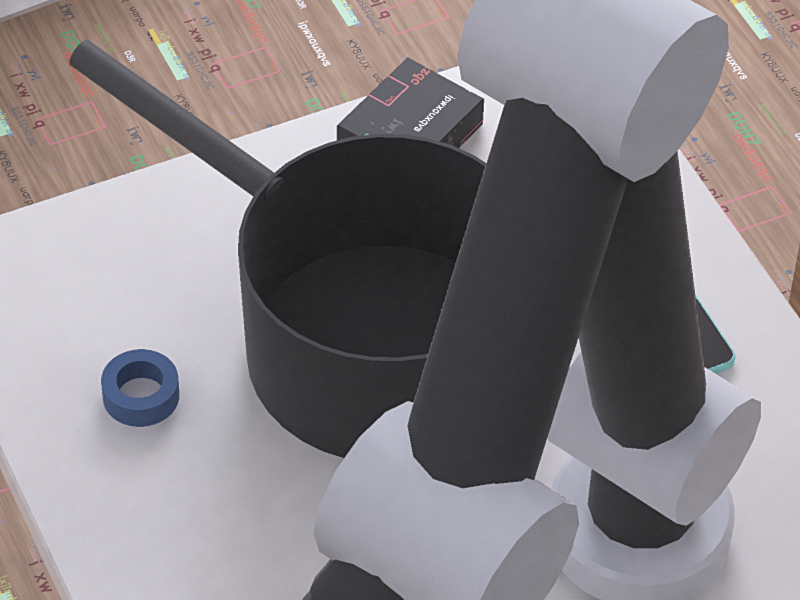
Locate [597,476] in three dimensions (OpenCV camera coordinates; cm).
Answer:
(12.6, 11.3, 185.8)

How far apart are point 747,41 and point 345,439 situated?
4.559 ft

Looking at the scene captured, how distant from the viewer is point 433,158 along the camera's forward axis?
79.00 inches

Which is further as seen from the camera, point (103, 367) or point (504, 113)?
point (103, 367)

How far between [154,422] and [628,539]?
1.113 ft

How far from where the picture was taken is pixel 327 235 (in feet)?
6.756

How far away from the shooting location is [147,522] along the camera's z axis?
1.929 m

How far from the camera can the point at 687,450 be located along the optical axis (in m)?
1.774

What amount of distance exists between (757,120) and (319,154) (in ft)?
4.042

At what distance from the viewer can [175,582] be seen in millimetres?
1899

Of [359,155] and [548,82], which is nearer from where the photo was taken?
[548,82]

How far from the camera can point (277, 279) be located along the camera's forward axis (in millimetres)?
2050

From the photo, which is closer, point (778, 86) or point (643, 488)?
point (643, 488)

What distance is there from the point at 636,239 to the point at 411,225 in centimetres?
52.0

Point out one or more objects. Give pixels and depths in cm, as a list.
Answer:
- pot (329,260): 207.2 cm

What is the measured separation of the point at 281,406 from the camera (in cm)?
196.3

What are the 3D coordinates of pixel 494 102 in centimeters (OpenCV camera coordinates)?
(7.1, -14.8, 218.0)

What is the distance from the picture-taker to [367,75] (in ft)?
10.413
